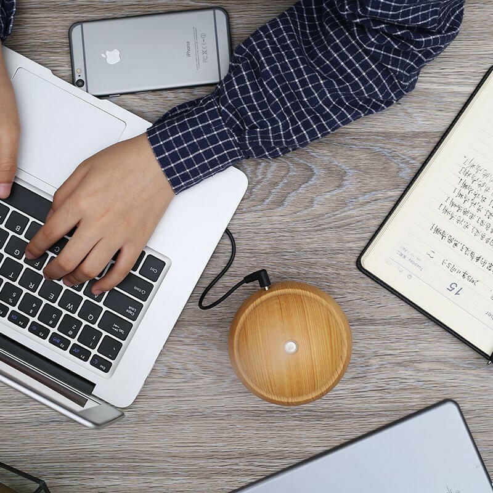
Can I get the width of the shirt cuff seen at (193, 143), in cm?
=> 8
how long the silver iphone seen at (150, 51) is, in cm?
=> 14
Measured side to side, is the silver iphone seen at (150, 51) larger than 4.3 cm?
=> yes
Could you estimate how far the silver iphone seen at (150, 51) is from the camera, in cm?
=> 69
